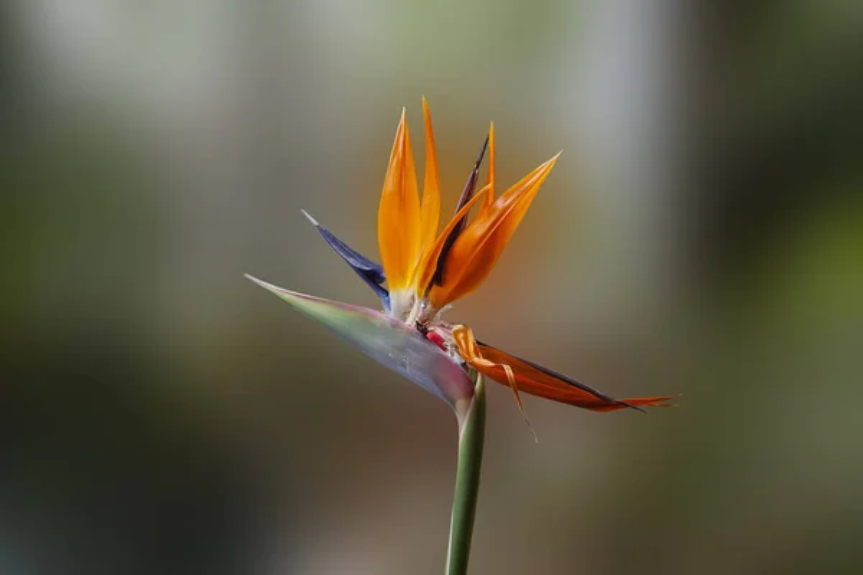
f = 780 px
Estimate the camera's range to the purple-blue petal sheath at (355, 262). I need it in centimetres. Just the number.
48.2

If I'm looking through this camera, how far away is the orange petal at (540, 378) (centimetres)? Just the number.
44.8

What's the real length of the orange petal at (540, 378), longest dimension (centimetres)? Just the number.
12.6

